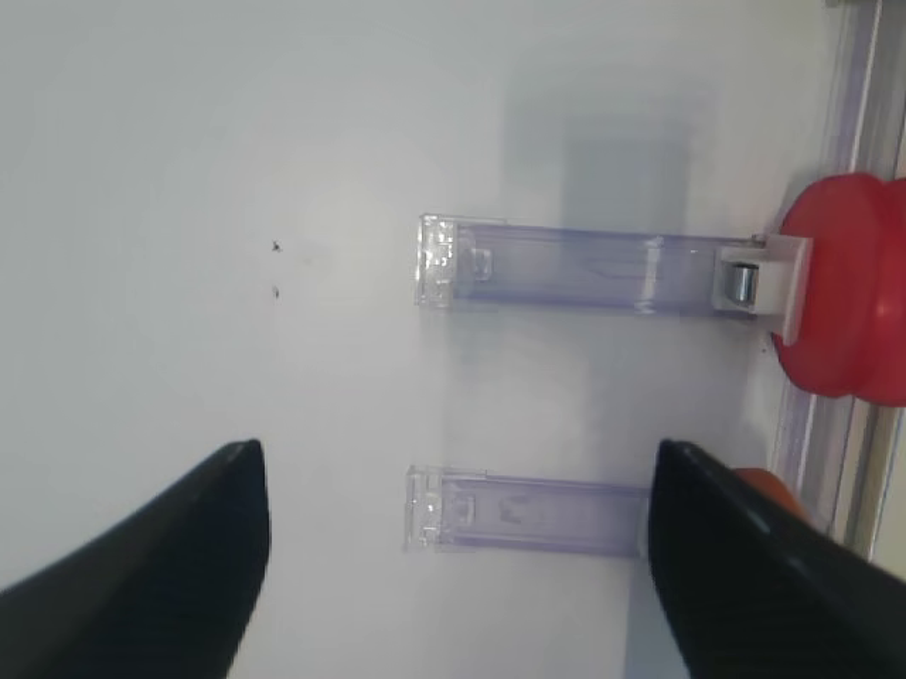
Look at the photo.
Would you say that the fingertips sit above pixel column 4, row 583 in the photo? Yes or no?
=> yes
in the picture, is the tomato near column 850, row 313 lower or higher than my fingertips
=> higher
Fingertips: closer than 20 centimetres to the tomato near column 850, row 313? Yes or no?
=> yes
